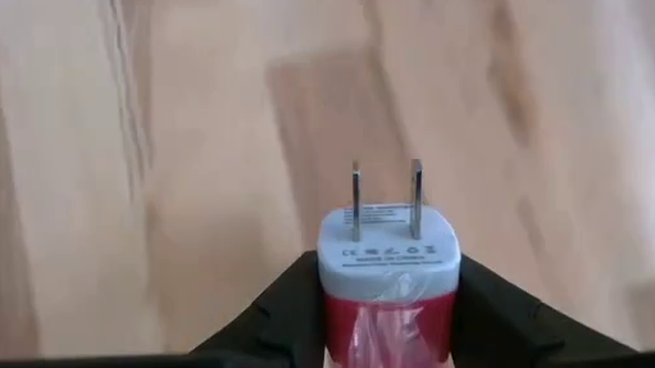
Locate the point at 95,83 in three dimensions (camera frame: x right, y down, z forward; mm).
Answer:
(-79, -34, 145)

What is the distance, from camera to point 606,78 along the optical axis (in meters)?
0.138

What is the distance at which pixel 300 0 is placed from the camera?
14.6 centimetres

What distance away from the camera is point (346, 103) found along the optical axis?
14.1 centimetres

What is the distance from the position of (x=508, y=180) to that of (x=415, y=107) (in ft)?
0.129

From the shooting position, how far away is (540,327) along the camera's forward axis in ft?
0.207

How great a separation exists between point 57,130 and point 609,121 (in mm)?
187

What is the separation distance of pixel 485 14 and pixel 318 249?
0.350ft

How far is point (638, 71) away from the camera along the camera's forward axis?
0.138 metres

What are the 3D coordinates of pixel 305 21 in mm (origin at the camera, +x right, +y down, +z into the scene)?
(-7, -56, 145)

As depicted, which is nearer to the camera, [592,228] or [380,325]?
[380,325]

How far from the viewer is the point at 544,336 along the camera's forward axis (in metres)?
0.060

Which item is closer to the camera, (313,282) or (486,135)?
(313,282)

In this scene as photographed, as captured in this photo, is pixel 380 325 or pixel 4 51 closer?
pixel 380 325

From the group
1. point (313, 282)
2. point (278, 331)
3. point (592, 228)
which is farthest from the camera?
point (592, 228)

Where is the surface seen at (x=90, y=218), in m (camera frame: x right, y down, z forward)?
(-0.077, 0.011, 0.139)

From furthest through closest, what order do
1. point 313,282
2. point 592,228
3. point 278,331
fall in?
point 592,228
point 313,282
point 278,331

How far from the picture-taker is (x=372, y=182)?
13.7 cm

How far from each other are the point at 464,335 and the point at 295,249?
0.065 meters

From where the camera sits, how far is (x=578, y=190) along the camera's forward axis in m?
0.134

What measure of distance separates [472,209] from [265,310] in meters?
0.087

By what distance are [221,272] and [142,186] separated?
39 mm

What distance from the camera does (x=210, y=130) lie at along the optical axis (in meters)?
0.141
